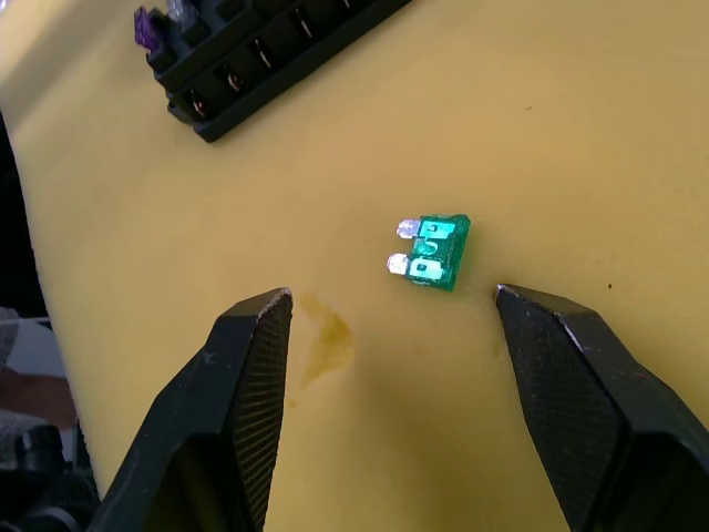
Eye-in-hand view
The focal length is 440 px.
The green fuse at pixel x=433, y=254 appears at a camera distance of 10.5 cm.
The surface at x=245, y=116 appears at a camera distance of 16.2 cm.
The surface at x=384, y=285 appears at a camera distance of 11.4 cm.
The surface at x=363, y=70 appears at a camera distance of 14.6 cm.
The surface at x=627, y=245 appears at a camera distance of 9.0 cm.
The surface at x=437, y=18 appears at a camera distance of 13.9 cm.
